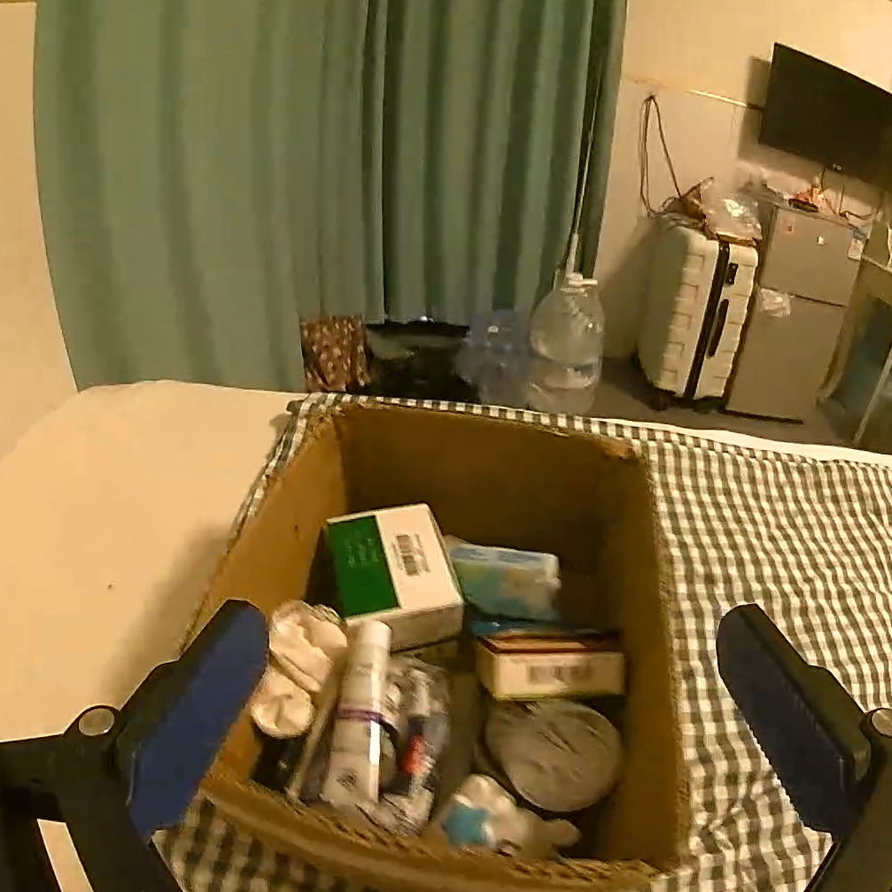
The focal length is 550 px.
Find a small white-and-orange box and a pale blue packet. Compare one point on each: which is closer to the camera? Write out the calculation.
Small white-and-orange box: pixel (551, 663), depth ≈ 27.4 cm
Pale blue packet: pixel (508, 577), depth ≈ 33.8 cm
Depths: 27.4 < 33.8
Closer to the camera: small white-and-orange box
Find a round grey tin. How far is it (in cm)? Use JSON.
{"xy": [551, 755], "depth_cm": 25.1}
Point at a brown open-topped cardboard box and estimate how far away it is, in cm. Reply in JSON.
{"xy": [485, 641], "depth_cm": 28.6}
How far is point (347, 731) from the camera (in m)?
0.249
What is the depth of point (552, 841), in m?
0.224
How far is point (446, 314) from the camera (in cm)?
220.3
